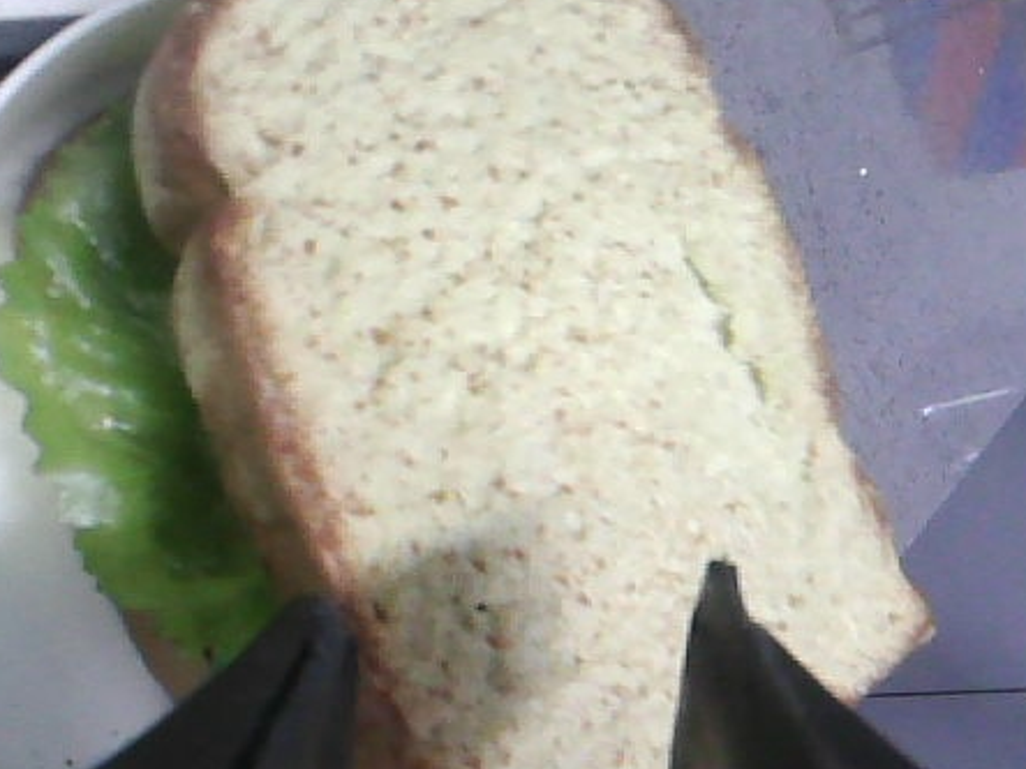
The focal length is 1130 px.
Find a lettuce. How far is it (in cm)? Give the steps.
Location: (77, 331)
Endpoints: (44, 174), (187, 650)
Size in pixels = sqrt((187 - 44)^2 + (650 - 174)^2) = 497 px
Real size ≈ 6.6 cm
Depth = focal length * real size / size in pixels = 1130 * 6.6 / 497 = 15.0 cm
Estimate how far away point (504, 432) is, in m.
0.153
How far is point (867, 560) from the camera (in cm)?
20.1
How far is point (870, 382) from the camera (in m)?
0.389
